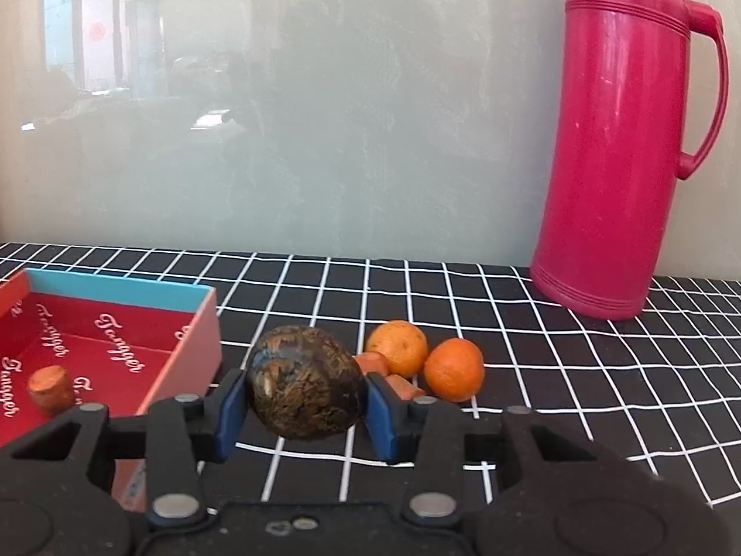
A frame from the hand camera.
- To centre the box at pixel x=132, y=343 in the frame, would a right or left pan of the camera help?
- Left.
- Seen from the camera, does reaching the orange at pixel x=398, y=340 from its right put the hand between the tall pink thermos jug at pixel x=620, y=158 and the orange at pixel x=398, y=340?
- Yes.
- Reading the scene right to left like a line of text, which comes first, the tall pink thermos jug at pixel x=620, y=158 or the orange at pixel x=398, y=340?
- The tall pink thermos jug.
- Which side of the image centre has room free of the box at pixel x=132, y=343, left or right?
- Right.
